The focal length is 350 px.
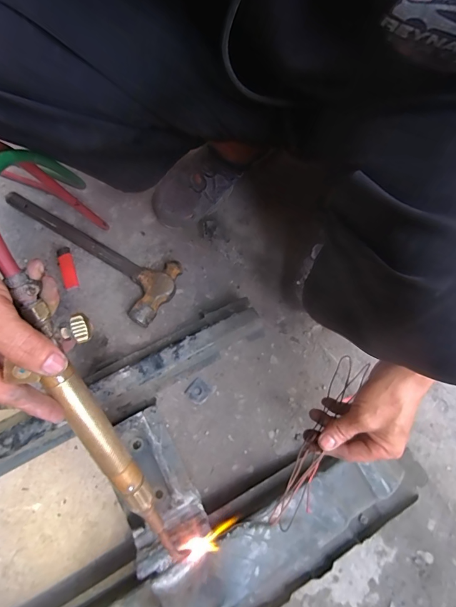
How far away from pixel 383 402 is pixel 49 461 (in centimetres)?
49.0

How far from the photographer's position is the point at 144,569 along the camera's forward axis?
423mm

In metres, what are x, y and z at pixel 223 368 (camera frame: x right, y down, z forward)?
(-0.007, 0.105, 0.571)

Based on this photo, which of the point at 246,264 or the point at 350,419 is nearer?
the point at 350,419

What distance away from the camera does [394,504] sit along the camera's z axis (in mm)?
492

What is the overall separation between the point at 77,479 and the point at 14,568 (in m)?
0.142

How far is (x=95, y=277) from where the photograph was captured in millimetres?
622

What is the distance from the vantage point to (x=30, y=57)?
0.825ft

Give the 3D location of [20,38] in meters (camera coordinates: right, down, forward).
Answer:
(-0.145, -0.185, 0.244)

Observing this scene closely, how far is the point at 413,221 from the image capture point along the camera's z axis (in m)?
0.167

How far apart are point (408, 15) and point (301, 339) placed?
0.440 m

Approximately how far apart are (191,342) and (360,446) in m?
0.255

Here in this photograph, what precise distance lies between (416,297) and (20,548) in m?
0.636

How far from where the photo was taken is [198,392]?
0.564m

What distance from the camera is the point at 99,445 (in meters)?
0.302

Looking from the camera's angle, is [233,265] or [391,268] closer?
[391,268]

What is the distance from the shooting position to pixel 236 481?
1.756ft

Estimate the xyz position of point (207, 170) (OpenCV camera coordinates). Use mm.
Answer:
(-34, -219, 580)

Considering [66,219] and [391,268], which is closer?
[391,268]

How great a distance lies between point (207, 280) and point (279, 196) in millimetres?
191

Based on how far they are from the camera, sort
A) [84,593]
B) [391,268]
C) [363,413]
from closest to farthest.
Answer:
[391,268]
[363,413]
[84,593]

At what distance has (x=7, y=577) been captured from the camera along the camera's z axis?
0.508m

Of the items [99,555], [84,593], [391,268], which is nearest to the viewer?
[391,268]
